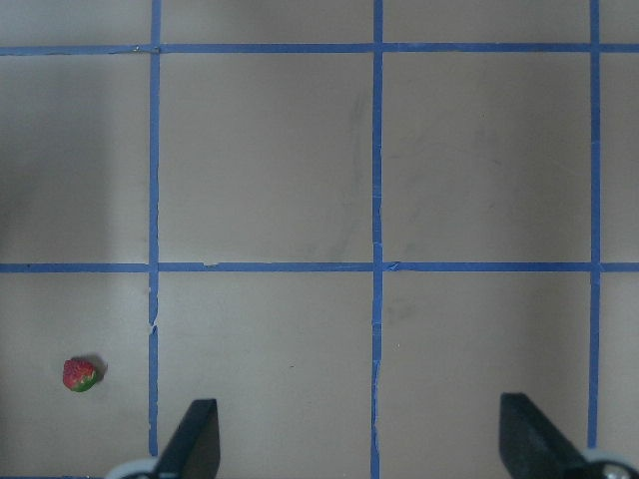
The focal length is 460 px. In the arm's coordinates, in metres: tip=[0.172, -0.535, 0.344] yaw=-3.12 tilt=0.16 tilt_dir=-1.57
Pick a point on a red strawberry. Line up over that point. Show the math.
Red strawberry: pixel (81, 374)
Where the gripper would land: (335, 311)
Error right in the picture: about -0.269 m
Error up in the picture: about -0.061 m
Picture right, in the arm's axes = (cos(yaw), sin(yaw)) = (cos(-3.12), sin(-3.12)) = (-1.000, -0.022)
Picture up, in the arm's axes = (-sin(yaw), cos(yaw)) = (0.022, -1.000)
Move = error right * picture right + error up * picture up = -0.269 * (-1.000, -0.022) + (-0.061) * (0.022, -1.000) = (0.268, 0.067) m
Target = tip + move = (0.172, -0.535) + (0.268, 0.067) = (0.440, -0.468) m
Length of the move = sqrt(0.268^2 + 0.067^2) = 0.276 m
Lined up before the move (within 0.02 m)? 0.276 >= 0.02, so no
